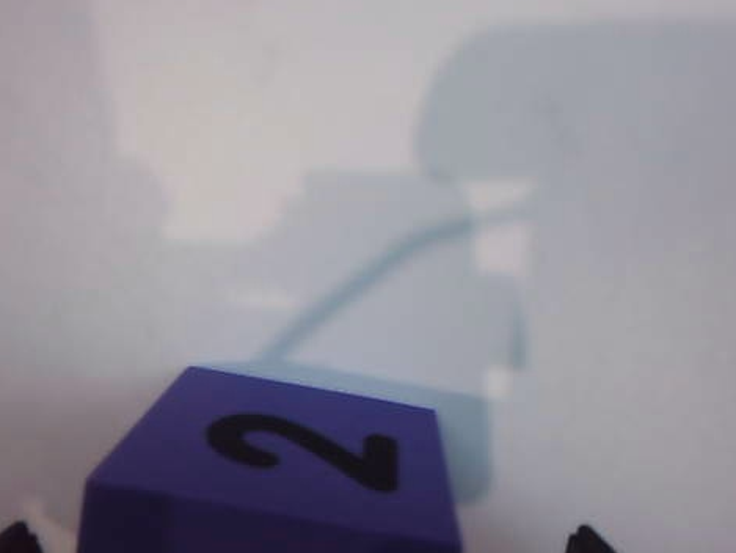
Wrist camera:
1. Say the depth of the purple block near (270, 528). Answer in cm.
approximately 9.5 centimetres
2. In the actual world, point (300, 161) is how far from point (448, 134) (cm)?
approximately 2.8 centimetres
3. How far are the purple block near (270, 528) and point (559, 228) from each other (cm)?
approximately 7.7 centimetres
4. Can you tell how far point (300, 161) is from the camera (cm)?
approximately 13.6 centimetres
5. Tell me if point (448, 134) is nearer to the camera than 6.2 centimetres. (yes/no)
no
